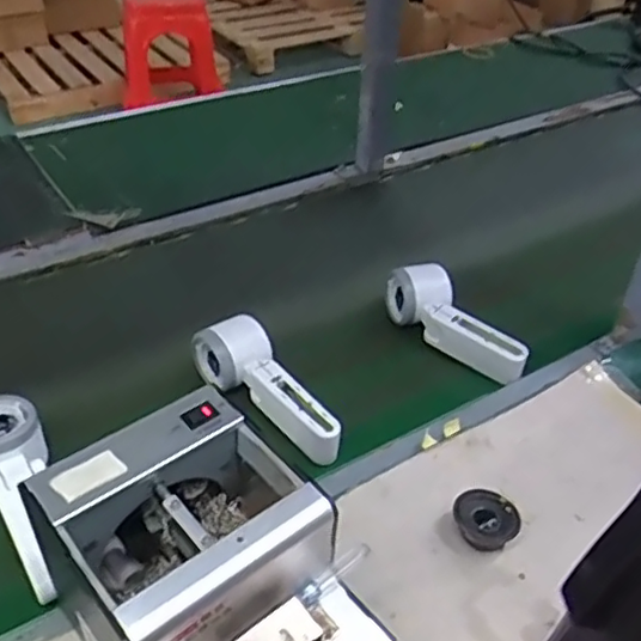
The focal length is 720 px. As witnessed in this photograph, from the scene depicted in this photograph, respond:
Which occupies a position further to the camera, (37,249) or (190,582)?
(37,249)

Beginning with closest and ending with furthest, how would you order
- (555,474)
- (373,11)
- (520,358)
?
(555,474) < (520,358) < (373,11)

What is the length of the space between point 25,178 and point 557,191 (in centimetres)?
87.9

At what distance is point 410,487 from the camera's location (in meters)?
0.580

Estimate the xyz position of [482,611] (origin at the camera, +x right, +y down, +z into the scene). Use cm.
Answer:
(11.5, 20.7, 50.4)

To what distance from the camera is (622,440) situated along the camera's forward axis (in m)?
0.629

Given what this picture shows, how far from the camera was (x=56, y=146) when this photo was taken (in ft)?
3.491

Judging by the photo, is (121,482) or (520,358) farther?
(520,358)

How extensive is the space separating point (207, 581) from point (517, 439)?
1.165 feet

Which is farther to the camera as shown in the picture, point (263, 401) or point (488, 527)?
point (263, 401)

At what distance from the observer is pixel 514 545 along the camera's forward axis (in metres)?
0.547

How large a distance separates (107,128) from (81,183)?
0.086m

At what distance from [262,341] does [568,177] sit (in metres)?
0.840

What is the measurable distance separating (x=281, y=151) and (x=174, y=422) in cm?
73.4

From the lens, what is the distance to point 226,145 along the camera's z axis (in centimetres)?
106.4

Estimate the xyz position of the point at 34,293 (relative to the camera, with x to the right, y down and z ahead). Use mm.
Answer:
(-326, -30, 833)

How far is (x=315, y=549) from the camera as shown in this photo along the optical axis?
425mm

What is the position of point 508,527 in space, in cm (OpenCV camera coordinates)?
(14.2, 15.7, 53.7)

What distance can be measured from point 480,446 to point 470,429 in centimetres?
1.7

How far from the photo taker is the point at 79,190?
1046mm

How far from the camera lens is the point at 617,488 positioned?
0.582 metres

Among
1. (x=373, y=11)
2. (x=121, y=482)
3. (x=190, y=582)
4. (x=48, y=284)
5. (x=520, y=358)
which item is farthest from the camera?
(x=373, y=11)

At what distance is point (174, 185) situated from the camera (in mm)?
1077
